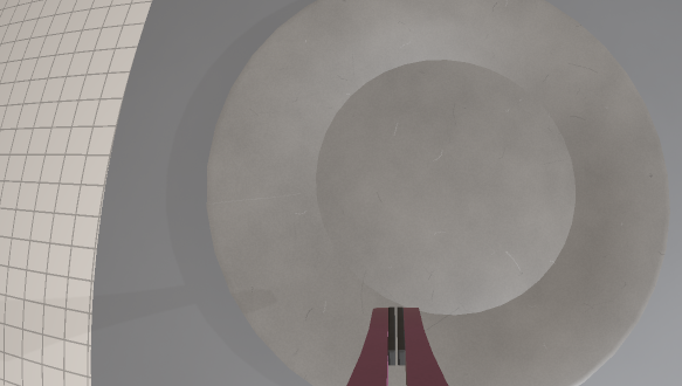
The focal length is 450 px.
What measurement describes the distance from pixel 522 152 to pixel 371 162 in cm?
7.2

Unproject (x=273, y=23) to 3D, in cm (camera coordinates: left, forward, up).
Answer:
(3.8, 23.0, 9.1)

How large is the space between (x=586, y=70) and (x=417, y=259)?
129 millimetres

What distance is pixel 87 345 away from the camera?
195 mm

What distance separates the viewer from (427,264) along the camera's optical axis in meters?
0.19

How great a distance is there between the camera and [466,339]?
0.18m

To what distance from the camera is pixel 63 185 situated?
21.7 cm

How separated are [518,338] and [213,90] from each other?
0.623 feet

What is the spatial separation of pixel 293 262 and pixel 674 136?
0.22m

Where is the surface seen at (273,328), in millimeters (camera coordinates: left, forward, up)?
(28, 174, -54)

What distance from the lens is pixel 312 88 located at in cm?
20.8

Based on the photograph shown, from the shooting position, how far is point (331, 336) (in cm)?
17.6

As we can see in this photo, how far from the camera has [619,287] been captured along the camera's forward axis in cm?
17.0

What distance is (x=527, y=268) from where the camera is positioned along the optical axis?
187 mm

